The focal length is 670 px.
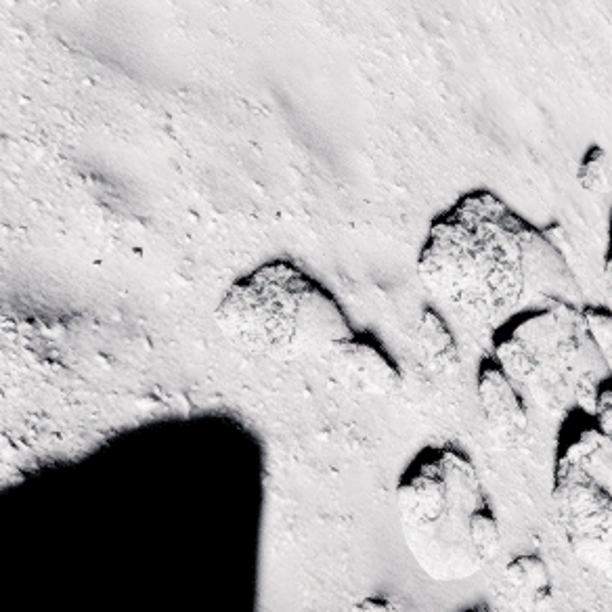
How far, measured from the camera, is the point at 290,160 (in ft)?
19.6

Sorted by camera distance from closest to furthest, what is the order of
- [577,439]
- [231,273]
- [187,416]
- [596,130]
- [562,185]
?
[187,416] < [231,273] < [577,439] < [562,185] < [596,130]

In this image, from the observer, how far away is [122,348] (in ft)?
14.4

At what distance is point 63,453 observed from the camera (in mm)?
3873

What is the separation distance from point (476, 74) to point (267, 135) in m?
3.39

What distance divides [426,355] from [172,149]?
2.62m

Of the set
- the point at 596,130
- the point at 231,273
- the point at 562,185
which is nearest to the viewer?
the point at 231,273

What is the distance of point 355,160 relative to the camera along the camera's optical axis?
645 centimetres

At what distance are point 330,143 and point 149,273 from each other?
2.38m

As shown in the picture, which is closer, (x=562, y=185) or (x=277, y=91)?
(x=277, y=91)

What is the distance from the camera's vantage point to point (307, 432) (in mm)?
4838

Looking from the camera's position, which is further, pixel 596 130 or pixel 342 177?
pixel 596 130

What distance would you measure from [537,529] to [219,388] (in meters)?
3.14

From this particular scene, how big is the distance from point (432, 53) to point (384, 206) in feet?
8.03

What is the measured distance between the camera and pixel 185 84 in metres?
5.74

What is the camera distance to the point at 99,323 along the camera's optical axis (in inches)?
172

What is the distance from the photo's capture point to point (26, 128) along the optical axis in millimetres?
4753

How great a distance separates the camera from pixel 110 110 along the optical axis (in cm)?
521

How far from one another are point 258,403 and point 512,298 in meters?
2.98

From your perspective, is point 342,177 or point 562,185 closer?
point 342,177

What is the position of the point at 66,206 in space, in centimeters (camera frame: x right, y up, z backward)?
(-160, 62, -464)

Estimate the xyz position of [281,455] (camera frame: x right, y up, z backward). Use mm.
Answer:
(-172, -1081, -4641)

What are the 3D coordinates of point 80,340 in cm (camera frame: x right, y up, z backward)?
(-143, -25, -426)
